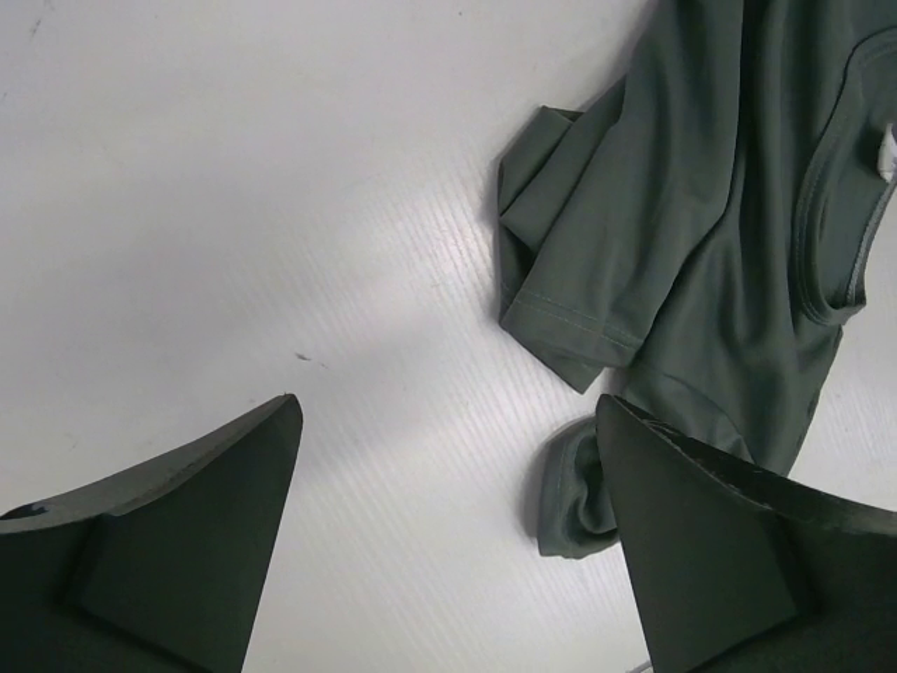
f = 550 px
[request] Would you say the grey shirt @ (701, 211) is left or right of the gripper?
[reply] right
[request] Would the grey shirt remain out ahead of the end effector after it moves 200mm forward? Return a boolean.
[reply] false
